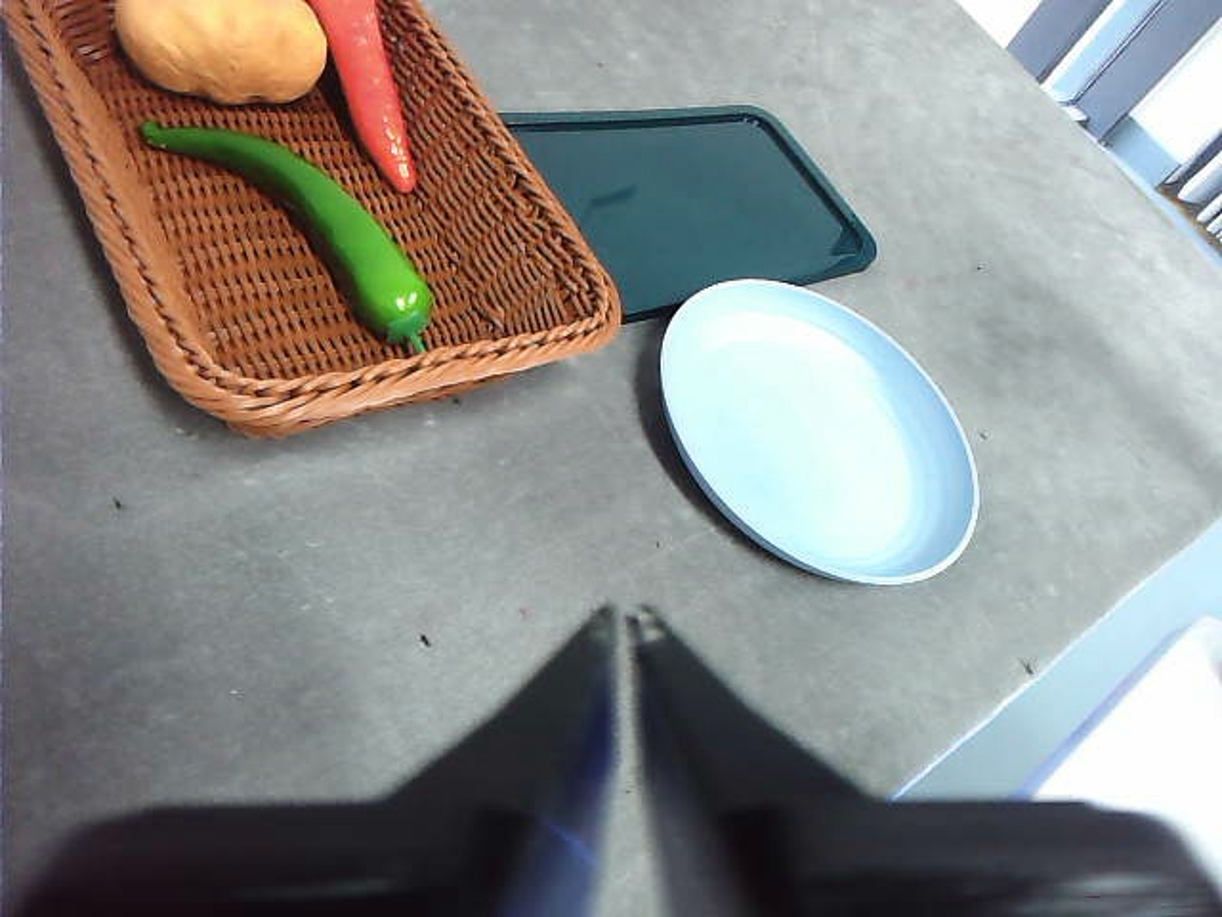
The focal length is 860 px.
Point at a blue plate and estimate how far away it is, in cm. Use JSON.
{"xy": [820, 430], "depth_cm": 49.8}
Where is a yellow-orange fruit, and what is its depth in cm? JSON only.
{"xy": [220, 46], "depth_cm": 39.8}
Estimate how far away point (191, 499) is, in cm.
33.3
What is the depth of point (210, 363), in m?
0.294
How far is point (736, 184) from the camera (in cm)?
60.0
